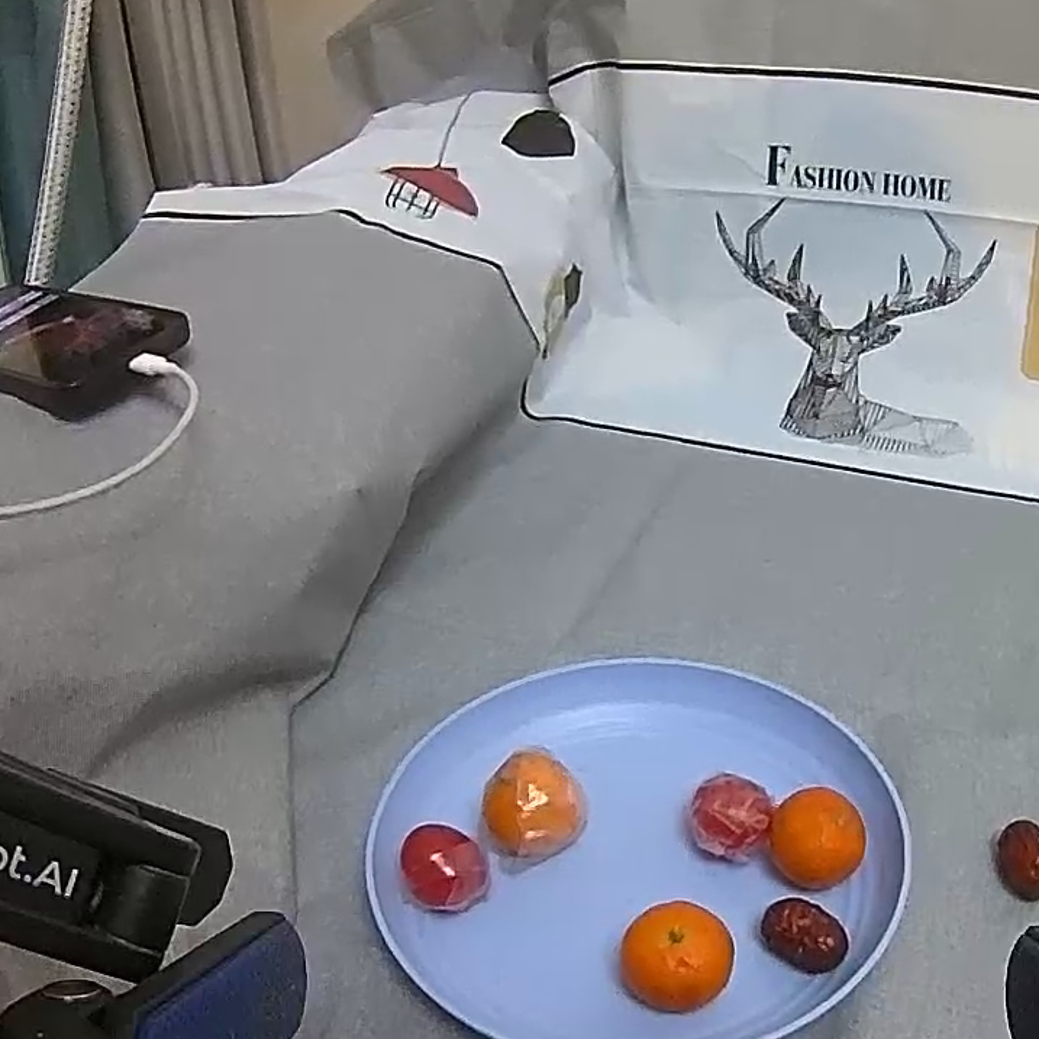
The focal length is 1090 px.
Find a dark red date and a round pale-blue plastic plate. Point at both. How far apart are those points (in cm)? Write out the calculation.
Dark red date: pixel (1028, 858), depth ≈ 39.4 cm
Round pale-blue plastic plate: pixel (435, 964), depth ≈ 37.1 cm
Offset in the image plane ≈ 22.2 cm
Depth offset = 39.4 - 37.1 = 2.3 cm
Distance = √(offset in the image plane² + depth offset²) = √(22.2² + 2.3²) = 22.3 cm
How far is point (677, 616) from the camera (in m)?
0.541
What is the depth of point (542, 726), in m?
0.461
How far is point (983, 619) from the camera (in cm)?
53.2
